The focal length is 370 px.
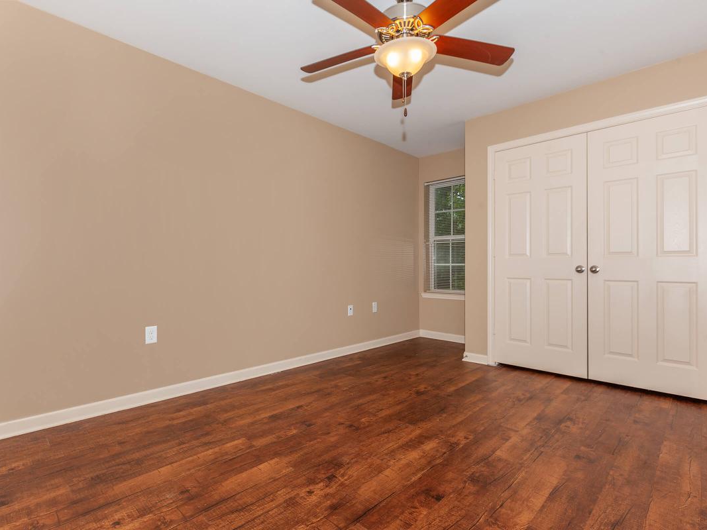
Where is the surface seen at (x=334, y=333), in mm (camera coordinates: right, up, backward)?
(-209, -748, -4059)

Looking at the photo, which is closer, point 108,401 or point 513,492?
point 513,492

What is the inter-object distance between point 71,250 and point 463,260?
4.07m

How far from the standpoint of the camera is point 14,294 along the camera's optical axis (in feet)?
7.06

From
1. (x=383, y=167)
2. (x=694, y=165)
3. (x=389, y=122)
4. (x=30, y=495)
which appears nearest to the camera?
(x=30, y=495)

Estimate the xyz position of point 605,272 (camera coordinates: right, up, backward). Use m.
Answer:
(2.09, -0.06, -3.08)

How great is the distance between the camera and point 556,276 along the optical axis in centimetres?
334

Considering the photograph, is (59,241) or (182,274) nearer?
(59,241)

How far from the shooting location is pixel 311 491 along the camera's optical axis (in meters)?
1.61

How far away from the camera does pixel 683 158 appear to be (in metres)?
2.75

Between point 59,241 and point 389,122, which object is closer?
point 59,241

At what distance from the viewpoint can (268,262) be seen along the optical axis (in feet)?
11.3

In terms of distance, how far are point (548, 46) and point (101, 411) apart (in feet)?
12.8

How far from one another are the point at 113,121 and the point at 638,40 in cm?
361

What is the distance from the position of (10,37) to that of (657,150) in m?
4.39

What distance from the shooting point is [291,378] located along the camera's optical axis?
128 inches

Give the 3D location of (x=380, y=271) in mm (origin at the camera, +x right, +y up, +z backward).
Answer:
(330, -78, -4625)

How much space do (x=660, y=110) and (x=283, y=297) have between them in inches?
135

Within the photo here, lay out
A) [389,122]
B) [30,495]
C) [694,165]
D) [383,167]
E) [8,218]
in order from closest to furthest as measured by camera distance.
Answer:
1. [30,495]
2. [8,218]
3. [694,165]
4. [389,122]
5. [383,167]

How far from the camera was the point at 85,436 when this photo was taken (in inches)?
84.0

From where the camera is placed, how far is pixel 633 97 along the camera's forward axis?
2959 millimetres

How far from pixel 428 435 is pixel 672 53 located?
126 inches

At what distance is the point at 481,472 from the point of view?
1.76 m
